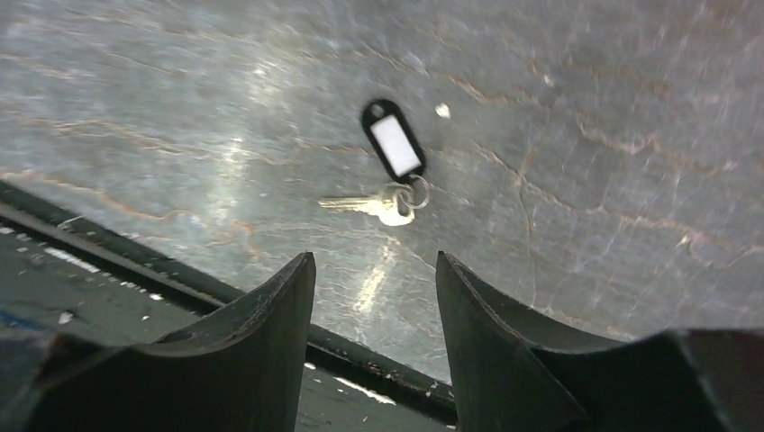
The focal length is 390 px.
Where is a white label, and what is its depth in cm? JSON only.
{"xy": [388, 132], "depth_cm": 20.7}
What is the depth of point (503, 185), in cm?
21.5
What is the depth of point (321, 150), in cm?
21.3
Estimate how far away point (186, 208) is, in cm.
22.6
